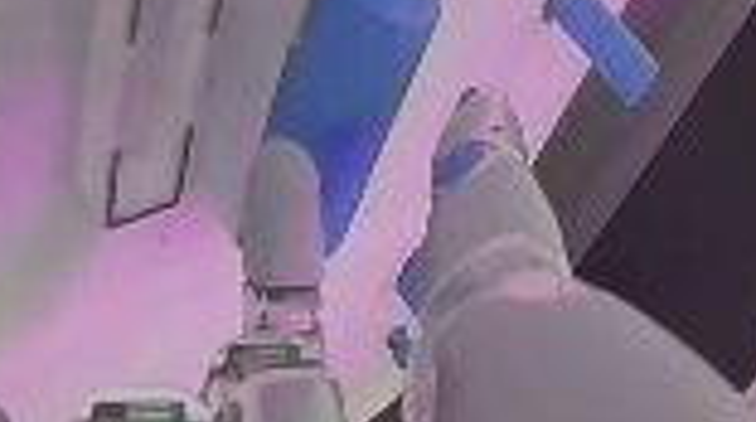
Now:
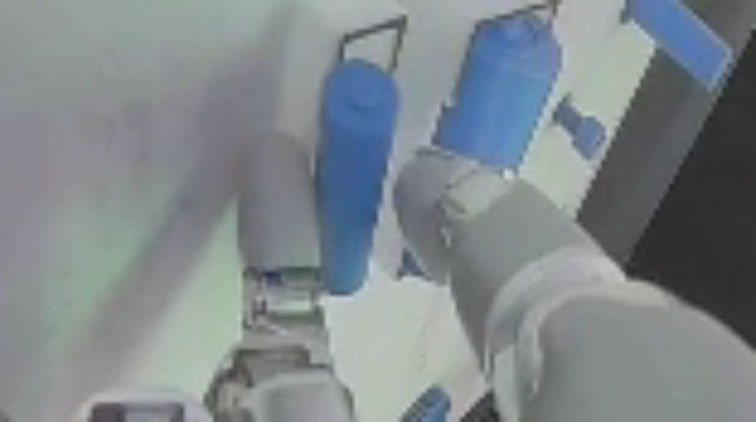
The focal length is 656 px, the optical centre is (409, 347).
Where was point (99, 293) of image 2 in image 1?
out of view
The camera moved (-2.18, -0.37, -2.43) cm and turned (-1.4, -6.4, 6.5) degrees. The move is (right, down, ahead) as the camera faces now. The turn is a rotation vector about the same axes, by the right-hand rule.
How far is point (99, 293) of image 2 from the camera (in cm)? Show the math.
Match in image 1: out of view, so can't triangulate
Depth by eye ≈ 12.0 cm
